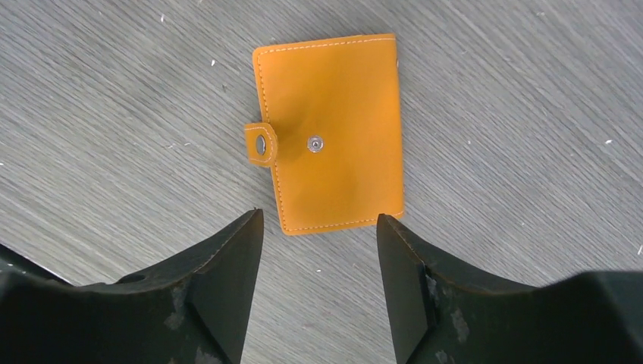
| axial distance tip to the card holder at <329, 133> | 2.0 in |
